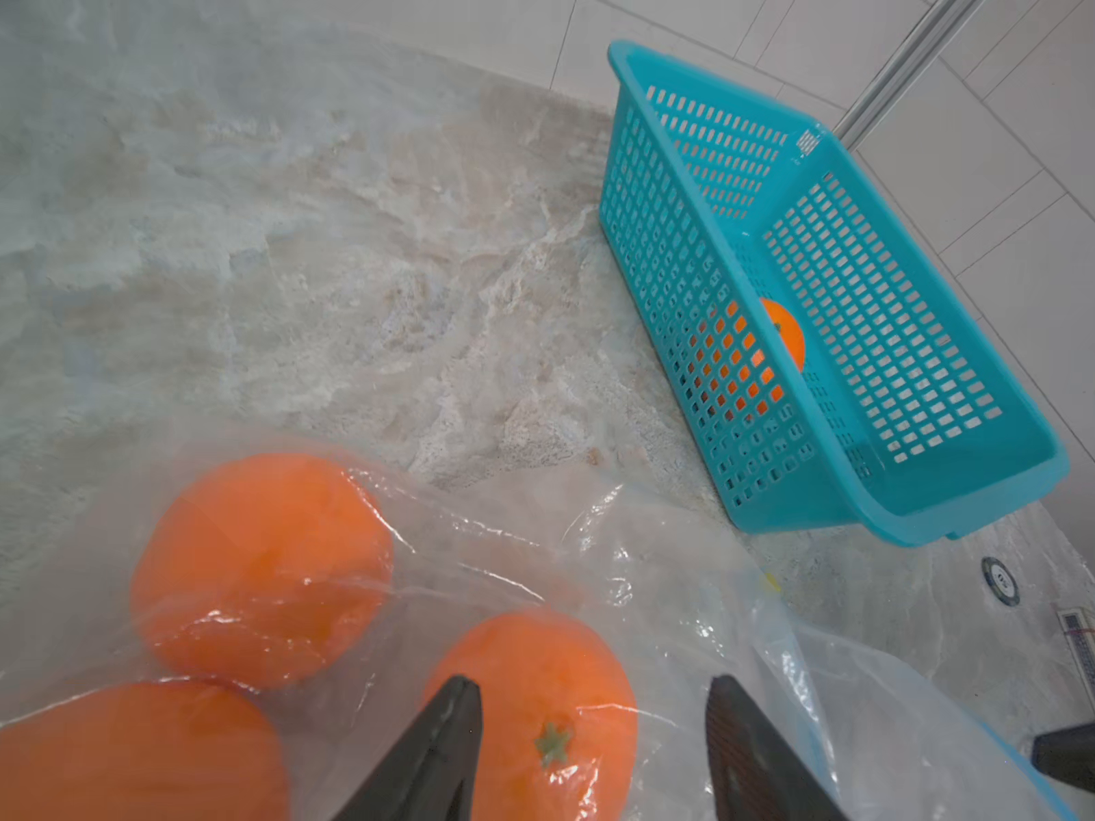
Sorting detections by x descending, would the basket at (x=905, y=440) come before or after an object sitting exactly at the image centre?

before

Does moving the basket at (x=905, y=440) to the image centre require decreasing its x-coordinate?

yes

